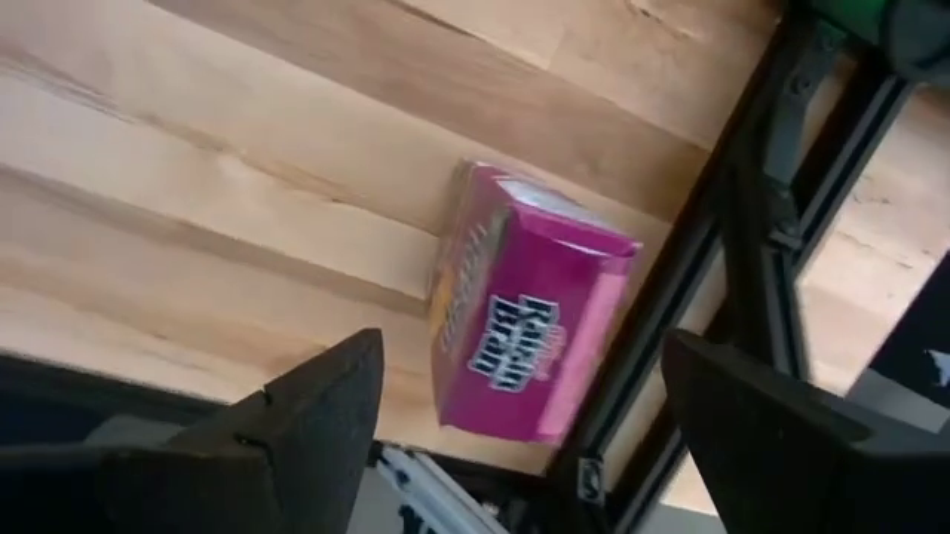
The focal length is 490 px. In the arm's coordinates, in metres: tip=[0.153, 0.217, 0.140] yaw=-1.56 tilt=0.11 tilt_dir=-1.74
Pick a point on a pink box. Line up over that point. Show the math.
Pink box: at (527, 319)
Where the gripper would land: (512, 294)
Error right in the picture ≈ 0.005 m
Error up in the picture ≈ -0.008 m
Picture right, in the arm's axes = (cos(yaw), sin(yaw)) = (cos(-1.56), sin(-1.56)) = (0.011, -1.000)
Picture up, in the arm's axes = (-sin(yaw), cos(yaw)) = (1.000, 0.011)
Move = error right * picture right + error up * picture up = 0.005 * (0.011, -1.000) + (-0.008) * (1.000, 0.011) = (-0.008, -0.005) m
Target = tip + move = (0.153, 0.217) + (-0.008, -0.005) = (0.145, 0.212) m
Distance to move = sqrt((-0.008)^2 + (-0.005)^2) = 0.009 m
Lined up to begin with (within 0.02 m)? 0.009 < 0.02, so yes
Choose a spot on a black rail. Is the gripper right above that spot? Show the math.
Black rail: at (742, 252)
Where the gripper would land: (512, 294)
Error right in the picture ≈ 0.117 m
Error up in the picture ≈ -0.016 m, after correcting for the viewing angle (in raw pixels, the point is above the landing spot)
Picture right, in the arm's axes = (cos(yaw), sin(yaw)) = (cos(-1.56), sin(-1.56)) = (0.011, -1.000)
Picture up, in the arm's axes = (-sin(yaw), cos(yaw)) = (1.000, 0.011)
Move = error right * picture right + error up * picture up = 0.117 * (0.011, -1.000) + (-0.016) * (1.000, 0.011) = (-0.015, -0.117) m
Target = tip + move = (0.153, 0.217) + (-0.015, -0.117) = (0.138, 0.100) m
Distance to move = sqrt((-0.015)^2 + (-0.117)^2) = 0.118 m
Lined up (within 0.02 m)? 0.118 >= 0.02, so no
